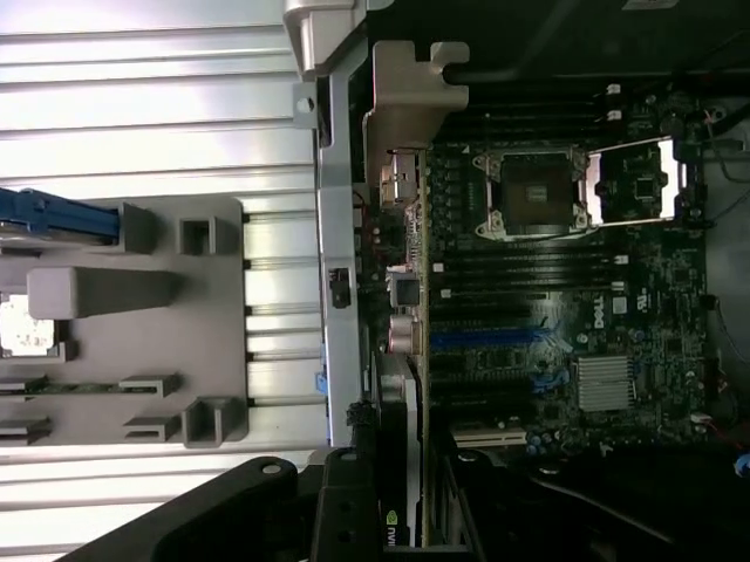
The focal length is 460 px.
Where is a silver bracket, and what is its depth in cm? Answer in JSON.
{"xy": [302, 93], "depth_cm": 24.0}
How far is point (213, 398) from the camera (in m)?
0.391
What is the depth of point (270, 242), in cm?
39.4
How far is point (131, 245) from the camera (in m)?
0.359
